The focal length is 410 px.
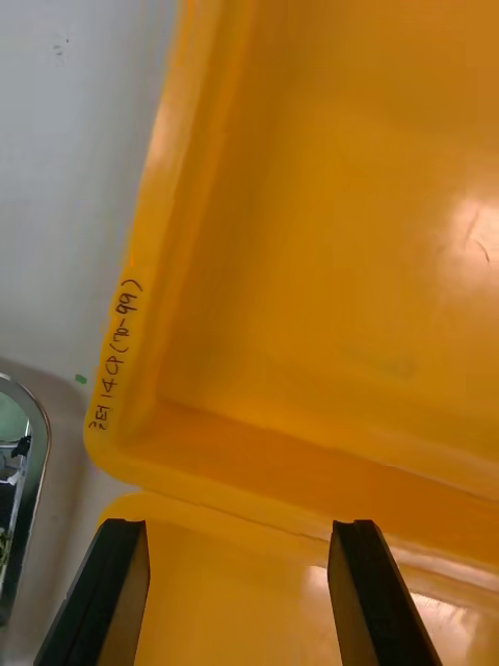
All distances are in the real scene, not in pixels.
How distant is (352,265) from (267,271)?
0.050m

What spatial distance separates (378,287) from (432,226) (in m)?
0.045

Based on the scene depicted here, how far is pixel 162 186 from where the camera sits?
6.76 inches

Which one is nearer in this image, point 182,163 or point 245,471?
point 182,163

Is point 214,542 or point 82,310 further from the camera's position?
point 214,542

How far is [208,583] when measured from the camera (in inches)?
11.84

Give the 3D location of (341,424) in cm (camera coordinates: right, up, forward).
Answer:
(6.5, -5.9, 26.4)

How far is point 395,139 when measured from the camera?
0.223m

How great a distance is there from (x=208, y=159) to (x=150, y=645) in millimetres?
357

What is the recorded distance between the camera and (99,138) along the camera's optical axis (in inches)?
9.18

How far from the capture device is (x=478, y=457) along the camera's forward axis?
26.3 cm

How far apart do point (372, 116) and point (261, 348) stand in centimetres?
14.4

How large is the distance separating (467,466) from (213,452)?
0.168 metres

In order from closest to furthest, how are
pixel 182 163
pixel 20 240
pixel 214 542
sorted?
pixel 182 163 → pixel 20 240 → pixel 214 542

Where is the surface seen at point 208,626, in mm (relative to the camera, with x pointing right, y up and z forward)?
(-25, -225, 310)

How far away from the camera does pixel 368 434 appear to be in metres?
0.264

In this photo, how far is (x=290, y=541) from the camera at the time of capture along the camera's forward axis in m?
0.212

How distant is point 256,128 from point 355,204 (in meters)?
0.069

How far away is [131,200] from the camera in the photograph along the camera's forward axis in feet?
0.789

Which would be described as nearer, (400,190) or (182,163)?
(182,163)

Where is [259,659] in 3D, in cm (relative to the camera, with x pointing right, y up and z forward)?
(1.4, -25.2, 31.4)

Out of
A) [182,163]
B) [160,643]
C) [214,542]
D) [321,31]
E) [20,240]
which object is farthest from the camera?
[160,643]

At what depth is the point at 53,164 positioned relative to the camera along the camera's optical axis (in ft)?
0.782
